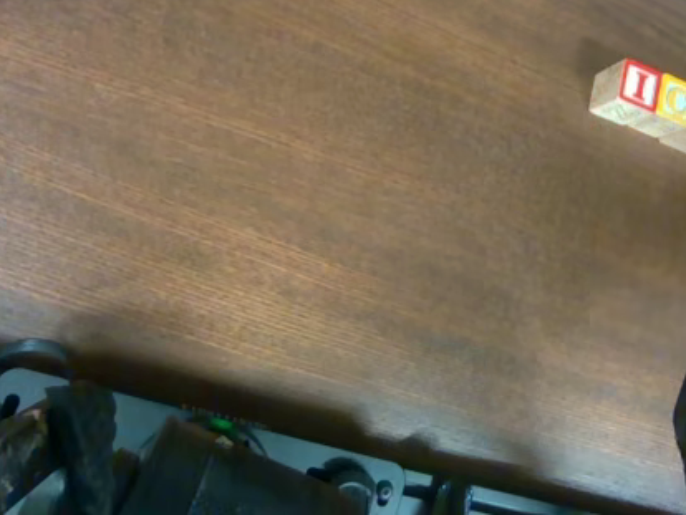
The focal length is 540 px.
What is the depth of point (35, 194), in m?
0.273
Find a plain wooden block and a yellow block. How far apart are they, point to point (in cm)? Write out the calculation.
Plain wooden block: pixel (622, 103), depth ≈ 34.7 cm
Yellow block: pixel (678, 93), depth ≈ 35.4 cm
Gap across the image ≈ 4.2 cm
Depth gap = 35.4 − 34.7 = 0.7 cm
Total distance = √(gap across the image² + depth gap²) = √(4.2² + 0.7²) = 4.3 cm
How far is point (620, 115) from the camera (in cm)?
36.3
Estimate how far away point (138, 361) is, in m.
0.278
